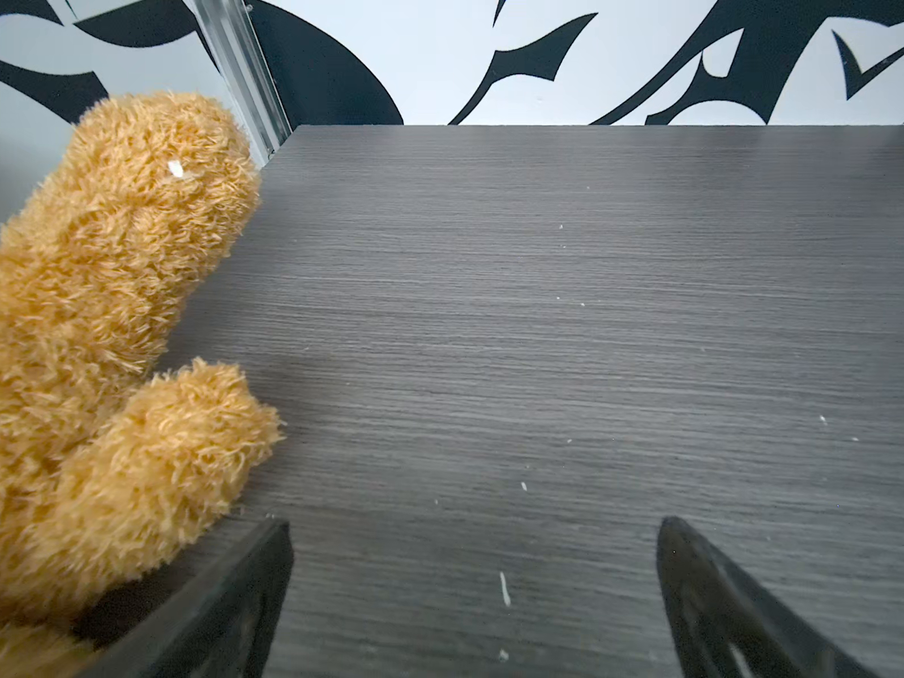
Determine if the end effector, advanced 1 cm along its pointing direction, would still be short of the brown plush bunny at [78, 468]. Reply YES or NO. YES
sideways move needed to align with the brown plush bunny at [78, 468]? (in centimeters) 11.8 cm left
